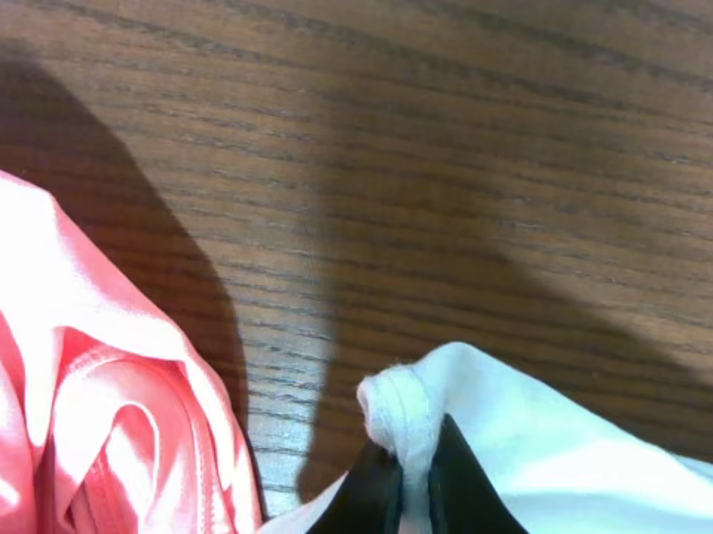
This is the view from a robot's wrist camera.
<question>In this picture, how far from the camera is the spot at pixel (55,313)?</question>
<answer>Estimated at 11.4 cm.</answer>
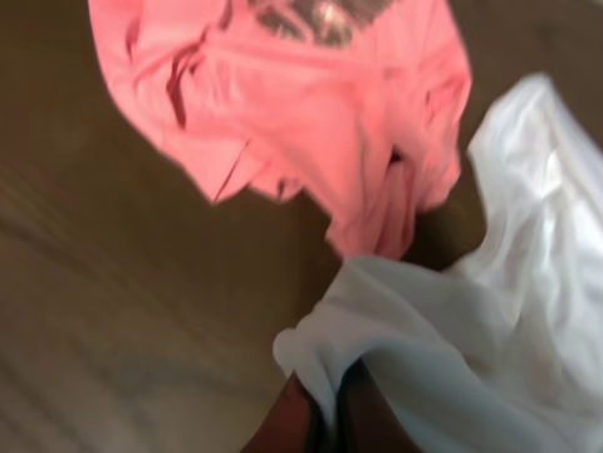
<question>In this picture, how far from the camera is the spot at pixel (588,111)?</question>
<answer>Estimated at 36.9 cm.</answer>
